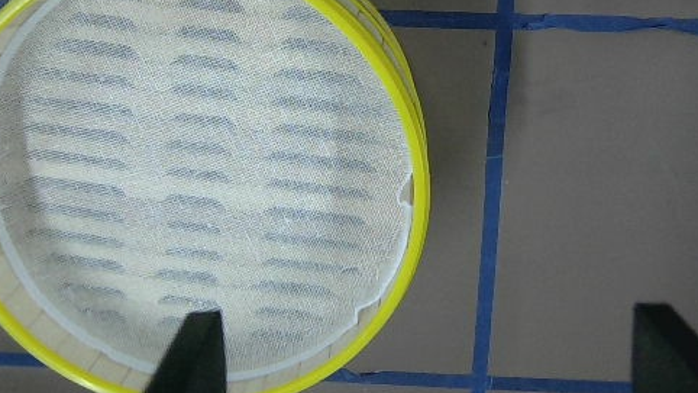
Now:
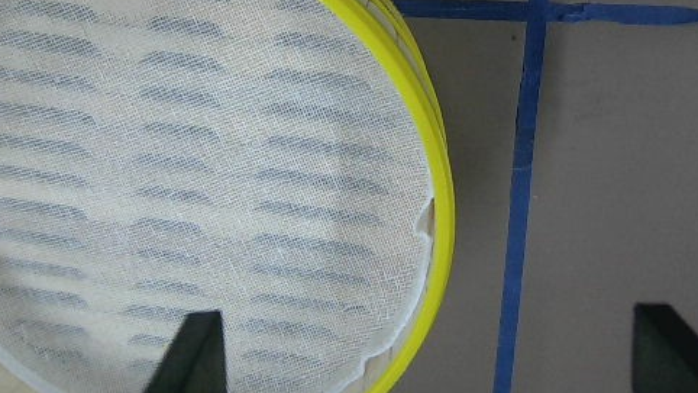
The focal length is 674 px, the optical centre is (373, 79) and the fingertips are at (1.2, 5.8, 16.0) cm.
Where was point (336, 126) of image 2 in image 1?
[333, 116]
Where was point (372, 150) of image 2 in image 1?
[363, 135]
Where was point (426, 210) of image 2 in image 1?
[406, 184]
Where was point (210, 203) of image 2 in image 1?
[229, 181]
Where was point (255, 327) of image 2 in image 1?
[266, 287]
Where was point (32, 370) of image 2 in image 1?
[78, 325]
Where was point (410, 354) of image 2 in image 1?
[395, 301]
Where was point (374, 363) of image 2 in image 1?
[365, 312]
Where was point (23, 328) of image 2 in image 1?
[70, 290]
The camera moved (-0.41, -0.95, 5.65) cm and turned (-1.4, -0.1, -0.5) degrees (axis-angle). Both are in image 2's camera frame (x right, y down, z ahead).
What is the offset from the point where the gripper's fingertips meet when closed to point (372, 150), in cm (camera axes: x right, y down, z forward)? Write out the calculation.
Match in image 1: (363, 135)
Lens distortion: small
Without the rotation = (363, 135) rotated by (1.4, 0.1, 0.5) degrees = (364, 118)
Shift in y = 118 − 150 = -32 px
Pixels from centre = 118 − 79 = 39 px
Depth = (focal length × move down − pixels from centre × move ahead) / shift = (674 × (-0.95) − 39 × 5.65) / (-32) = (-640.3 − 220.35) / (-32) = -860.65 / (-32) = 26.9 cm
Right of the camera = (x − centre x) × depth / focal length = (372 − 373) × 26.9 / 674 = 0.0 cm
Down from the camera = (y − centre y) × depth / focal length = (150 − 79) × 26.9 / 674 = 2.8 cm
Offset = (right, down, depth) − fingertips = (0.0, 2.8, 26.9) − (1.2, 5.8, 16.0) = (-1.2, -3.0, 10.9) cm
Would closing now pinch that exact spot? no
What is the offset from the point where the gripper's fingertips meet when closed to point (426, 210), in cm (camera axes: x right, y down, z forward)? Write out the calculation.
Match in image 1: (406, 184)
Lens distortion: small
Without the rotation = (406, 184) rotated by (1.4, 0.1, 0.5) degrees = (406, 167)
Shift in y = 167 − 210 = -43 px
Pixels from centre = 167 − 79 = 88 px
Depth = (focal length × move down − pixels from centre × move ahead) / shift = (674 × (-0.95) − 88 × 5.65) / (-43) = (-640.3 − 497.2) / (-43) = -1137.5 / (-43) = 26.5 cm
Right of the camera = (x − centre x) × depth / focal length = (426 − 373) × 26.5 / 674 = 2.1 cm
Down from the camera = (y − centre y) × depth / focal length = (210 − 79) × 26.5 / 674 = 5.2 cm
Offset = (right, down, depth) − fingertips = (2.1, 5.2, 26.5) − (1.2, 5.8, 16.0) = (0.9, -0.6, 10.5) cm
Would closing now pinch that exact spot? no
